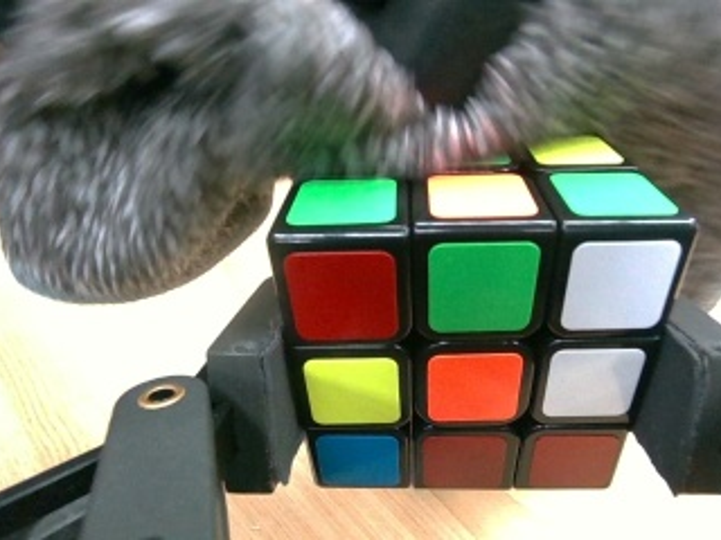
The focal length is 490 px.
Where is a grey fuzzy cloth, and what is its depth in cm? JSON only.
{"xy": [161, 102], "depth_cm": 8.7}
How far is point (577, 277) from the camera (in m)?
0.071
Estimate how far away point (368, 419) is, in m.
0.085
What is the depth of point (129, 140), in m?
0.090
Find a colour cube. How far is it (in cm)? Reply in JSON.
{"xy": [476, 280], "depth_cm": 7.1}
